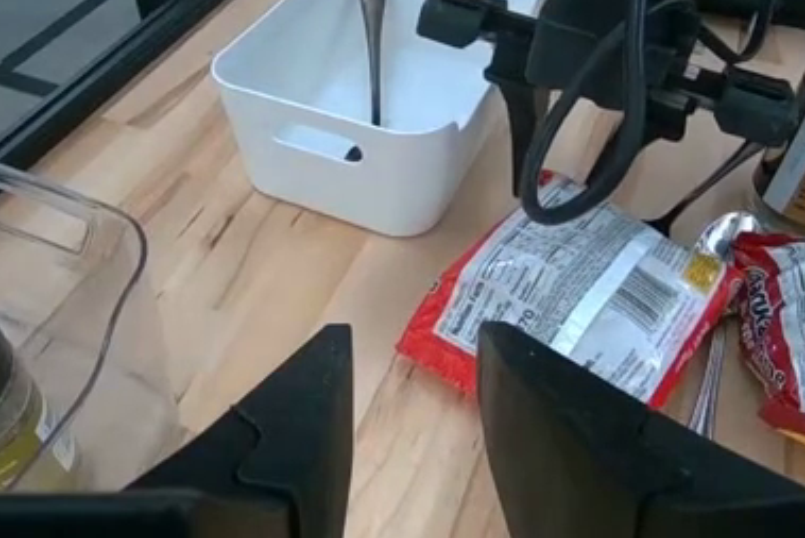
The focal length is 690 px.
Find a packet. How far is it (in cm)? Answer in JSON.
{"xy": [591, 281], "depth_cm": 30.1}
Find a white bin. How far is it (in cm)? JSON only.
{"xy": [287, 71], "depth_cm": 44.4}
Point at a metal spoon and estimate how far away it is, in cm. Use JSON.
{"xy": [735, 224], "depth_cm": 35.7}
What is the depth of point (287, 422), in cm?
7.2
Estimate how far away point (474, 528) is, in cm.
28.1
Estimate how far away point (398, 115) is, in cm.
46.4
